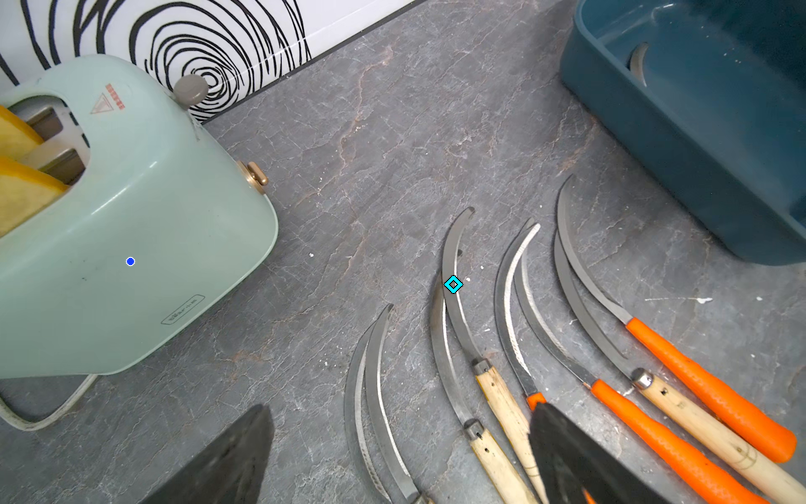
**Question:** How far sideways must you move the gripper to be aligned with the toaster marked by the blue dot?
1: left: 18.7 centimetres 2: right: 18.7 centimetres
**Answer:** 1

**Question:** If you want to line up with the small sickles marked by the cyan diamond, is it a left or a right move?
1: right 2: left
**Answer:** 1

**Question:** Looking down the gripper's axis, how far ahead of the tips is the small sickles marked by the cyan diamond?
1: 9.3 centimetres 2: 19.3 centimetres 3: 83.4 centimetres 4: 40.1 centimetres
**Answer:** 2

